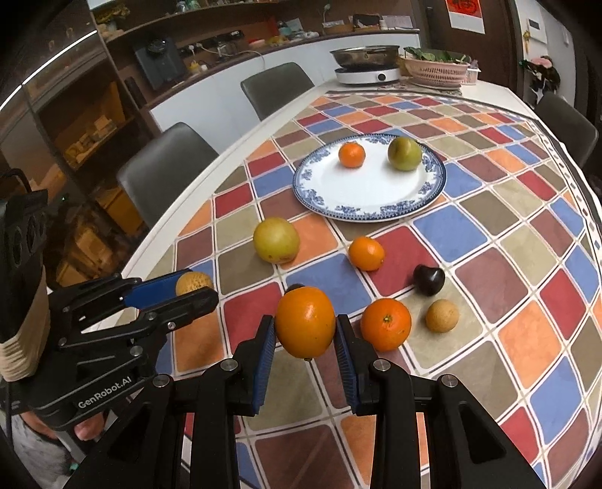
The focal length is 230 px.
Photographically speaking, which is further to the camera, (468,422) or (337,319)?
(337,319)

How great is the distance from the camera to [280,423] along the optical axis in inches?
6.13

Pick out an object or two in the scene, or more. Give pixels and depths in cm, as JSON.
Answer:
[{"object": "yellow-green pear", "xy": [277, 240], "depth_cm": 22.4}, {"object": "dark plum", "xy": [429, 279], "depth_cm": 17.2}]

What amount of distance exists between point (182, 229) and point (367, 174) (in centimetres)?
31.5

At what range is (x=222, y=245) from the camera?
0.997ft

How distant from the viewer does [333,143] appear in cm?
36.3

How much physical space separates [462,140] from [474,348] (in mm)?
367

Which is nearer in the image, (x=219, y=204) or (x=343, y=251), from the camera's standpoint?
(x=343, y=251)

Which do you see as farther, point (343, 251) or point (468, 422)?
point (343, 251)

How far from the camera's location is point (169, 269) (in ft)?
1.014

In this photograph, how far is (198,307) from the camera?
12.9 centimetres

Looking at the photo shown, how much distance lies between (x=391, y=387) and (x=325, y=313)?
1.93 inches

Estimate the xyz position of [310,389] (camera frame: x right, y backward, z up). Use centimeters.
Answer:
(0.5, -16.8, -10.6)

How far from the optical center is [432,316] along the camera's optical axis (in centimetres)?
15.7

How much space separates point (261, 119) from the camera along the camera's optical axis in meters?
0.775

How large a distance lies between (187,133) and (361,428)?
993 millimetres

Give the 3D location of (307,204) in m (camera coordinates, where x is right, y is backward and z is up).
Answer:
(0.004, -0.282, 0.069)

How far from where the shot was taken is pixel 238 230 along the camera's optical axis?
1.022ft
